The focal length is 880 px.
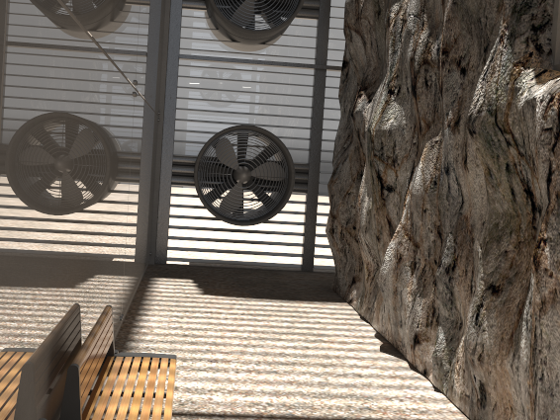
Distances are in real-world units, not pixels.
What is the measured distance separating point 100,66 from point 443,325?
3.81m

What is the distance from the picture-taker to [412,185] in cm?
873

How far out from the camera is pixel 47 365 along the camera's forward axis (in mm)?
4279

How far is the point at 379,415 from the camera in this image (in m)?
6.70

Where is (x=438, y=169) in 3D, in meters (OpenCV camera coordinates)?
(1.46, -0.37, 8.07)

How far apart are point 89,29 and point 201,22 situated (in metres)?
10.4

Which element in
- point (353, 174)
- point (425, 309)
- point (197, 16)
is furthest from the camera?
point (197, 16)

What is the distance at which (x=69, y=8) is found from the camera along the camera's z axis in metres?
4.23

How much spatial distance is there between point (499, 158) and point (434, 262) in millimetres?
2220

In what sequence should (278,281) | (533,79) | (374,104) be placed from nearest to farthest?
(533,79)
(374,104)
(278,281)

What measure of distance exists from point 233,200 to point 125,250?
554cm

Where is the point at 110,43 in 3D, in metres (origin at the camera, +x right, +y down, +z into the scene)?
(-1.21, -1.18, 6.21)

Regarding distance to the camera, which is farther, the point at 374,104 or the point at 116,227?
the point at 374,104

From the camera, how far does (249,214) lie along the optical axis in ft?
50.5

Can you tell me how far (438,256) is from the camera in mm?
8092

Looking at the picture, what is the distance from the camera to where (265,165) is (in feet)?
46.6

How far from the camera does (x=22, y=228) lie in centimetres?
340

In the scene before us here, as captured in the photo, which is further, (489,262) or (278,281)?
(278,281)

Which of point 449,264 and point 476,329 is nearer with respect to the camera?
point 476,329

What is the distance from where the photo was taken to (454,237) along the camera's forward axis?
24.6 feet

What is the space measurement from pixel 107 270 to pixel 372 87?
5.55 meters

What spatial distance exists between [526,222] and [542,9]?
1452 mm

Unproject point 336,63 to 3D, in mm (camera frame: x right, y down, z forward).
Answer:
(1002, -2580, 15394)
